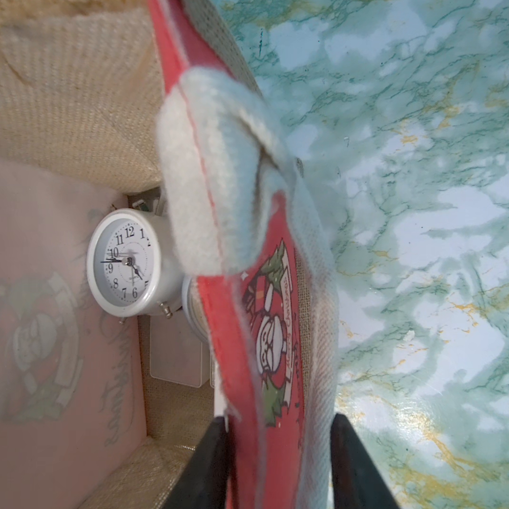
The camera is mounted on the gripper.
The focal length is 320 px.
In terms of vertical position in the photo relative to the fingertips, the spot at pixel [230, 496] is further down.
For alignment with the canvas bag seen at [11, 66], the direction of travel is left.
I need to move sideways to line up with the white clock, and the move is 106 mm left.
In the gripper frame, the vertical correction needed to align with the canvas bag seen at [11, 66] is 92 mm up.
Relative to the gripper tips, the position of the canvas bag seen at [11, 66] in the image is higher.
